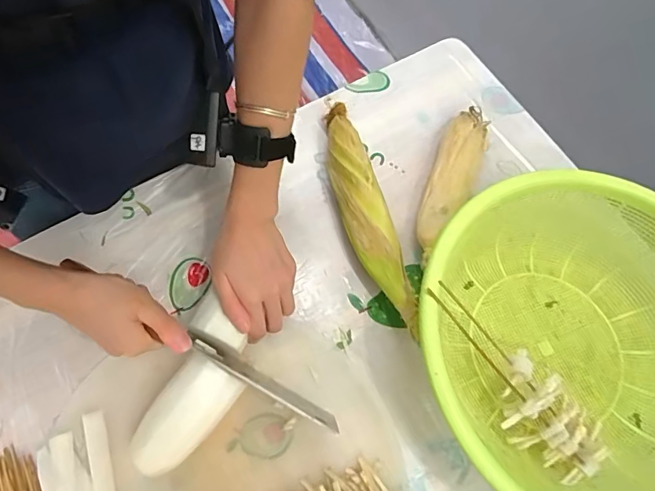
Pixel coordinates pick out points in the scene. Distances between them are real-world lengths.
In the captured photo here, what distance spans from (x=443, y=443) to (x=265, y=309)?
225 mm

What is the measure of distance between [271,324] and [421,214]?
8.40 inches

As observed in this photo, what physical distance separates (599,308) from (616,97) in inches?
35.32

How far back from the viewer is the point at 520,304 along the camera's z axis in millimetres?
542

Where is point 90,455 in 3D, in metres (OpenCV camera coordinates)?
(-0.227, 0.198, 0.428)

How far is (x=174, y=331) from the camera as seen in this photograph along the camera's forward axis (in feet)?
1.27

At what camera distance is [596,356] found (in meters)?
0.54

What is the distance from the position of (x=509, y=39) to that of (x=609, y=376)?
3.237 ft

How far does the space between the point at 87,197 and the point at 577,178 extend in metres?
0.50

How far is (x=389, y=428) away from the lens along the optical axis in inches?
18.94

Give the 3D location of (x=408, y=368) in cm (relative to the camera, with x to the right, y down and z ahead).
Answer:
(8.3, 12.8, 50.3)

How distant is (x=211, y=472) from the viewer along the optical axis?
1.464 feet

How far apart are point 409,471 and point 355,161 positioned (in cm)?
32.5

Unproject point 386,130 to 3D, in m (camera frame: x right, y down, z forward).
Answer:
(0.075, -0.153, 0.592)

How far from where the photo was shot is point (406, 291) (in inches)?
19.25

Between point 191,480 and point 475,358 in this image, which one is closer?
point 191,480

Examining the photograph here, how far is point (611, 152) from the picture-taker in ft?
4.25

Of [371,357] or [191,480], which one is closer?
[191,480]

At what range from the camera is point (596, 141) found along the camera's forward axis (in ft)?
4.25

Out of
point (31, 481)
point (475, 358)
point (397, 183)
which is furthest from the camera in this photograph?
point (397, 183)

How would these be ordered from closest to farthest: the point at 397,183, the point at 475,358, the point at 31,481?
the point at 31,481 < the point at 475,358 < the point at 397,183

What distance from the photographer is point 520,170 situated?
0.59m

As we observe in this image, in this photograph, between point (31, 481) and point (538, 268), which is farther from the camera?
point (538, 268)
